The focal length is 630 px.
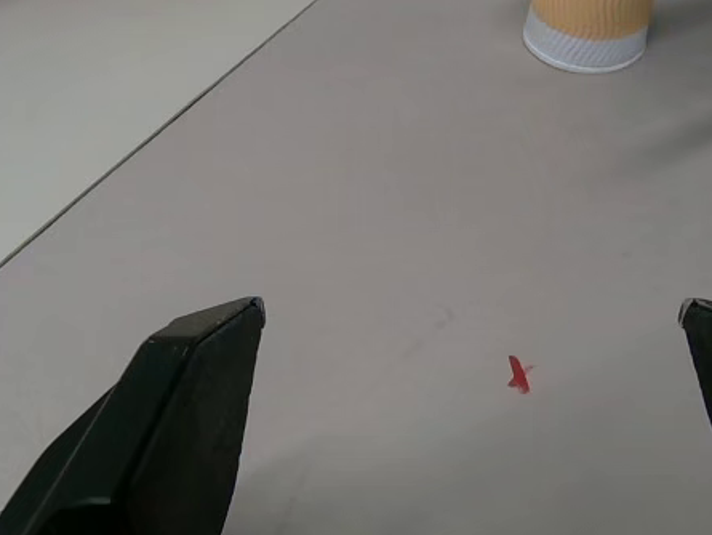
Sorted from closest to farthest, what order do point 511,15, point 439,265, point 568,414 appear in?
point 568,414
point 439,265
point 511,15

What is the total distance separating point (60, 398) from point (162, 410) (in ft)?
0.68

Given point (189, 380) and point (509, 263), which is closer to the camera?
point (189, 380)

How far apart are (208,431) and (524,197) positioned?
23.4cm

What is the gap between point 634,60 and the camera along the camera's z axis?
33.8cm

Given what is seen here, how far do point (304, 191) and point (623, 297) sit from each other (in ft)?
0.49

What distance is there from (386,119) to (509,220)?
0.09 metres

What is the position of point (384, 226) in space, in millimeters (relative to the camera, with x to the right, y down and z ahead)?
(13, -18, 284)

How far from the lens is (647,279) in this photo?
25.2cm

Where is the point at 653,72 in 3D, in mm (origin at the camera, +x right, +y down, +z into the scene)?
(163, -107, 332)

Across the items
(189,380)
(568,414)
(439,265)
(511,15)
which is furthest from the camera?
(511,15)

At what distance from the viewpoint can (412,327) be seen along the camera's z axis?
251mm

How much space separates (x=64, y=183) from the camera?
323mm

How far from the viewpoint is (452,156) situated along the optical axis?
307 millimetres

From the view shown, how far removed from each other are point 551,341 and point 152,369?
7.62 inches

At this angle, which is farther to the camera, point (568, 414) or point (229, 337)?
point (568, 414)

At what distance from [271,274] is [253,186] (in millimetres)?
54

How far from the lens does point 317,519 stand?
211 millimetres

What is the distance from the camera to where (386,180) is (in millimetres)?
301

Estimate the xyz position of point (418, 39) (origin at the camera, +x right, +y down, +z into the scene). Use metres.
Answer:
(0.037, -0.133, 0.368)

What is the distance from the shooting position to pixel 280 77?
1.169 feet

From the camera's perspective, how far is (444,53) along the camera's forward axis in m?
0.36

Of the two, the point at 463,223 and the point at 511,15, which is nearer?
the point at 463,223
